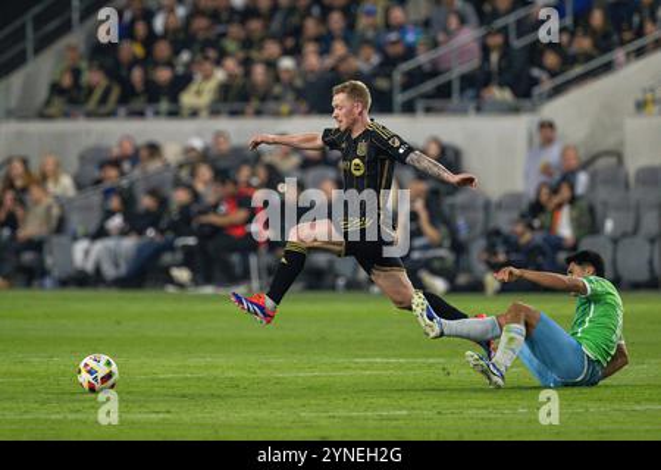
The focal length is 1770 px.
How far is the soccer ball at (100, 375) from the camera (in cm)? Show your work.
Edge pixels: (76, 372), (118, 372)
Actual size ≈ 31.7 cm
Size in the image = 118 - 76 = 42 px
Depth = focal length * actual size / size in the image = 1770 * 31.7 / 42 = 1335.9 cm
